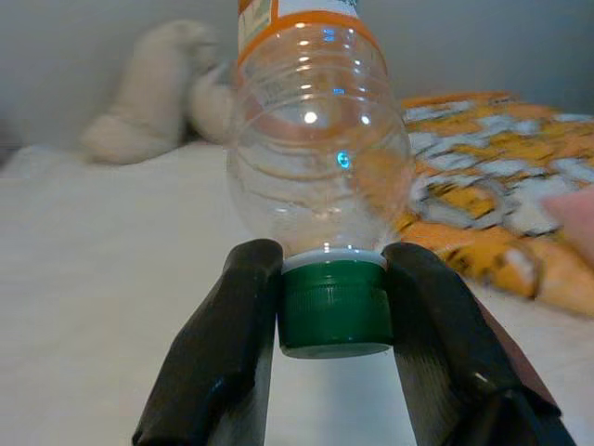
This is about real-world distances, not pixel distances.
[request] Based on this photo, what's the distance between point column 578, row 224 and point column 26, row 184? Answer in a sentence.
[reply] I'd say 102.2 centimeters.
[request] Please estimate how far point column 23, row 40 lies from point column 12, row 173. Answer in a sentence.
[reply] That's roughly 32.8 centimeters.
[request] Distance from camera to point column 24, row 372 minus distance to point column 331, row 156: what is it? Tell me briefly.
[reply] By about 26.1 centimeters.
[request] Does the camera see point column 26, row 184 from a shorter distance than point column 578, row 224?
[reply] no
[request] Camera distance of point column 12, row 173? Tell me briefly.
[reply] Roughly 90.1 centimeters from the viewpoint.
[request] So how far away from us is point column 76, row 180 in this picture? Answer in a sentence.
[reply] The depth is 83.7 centimeters.
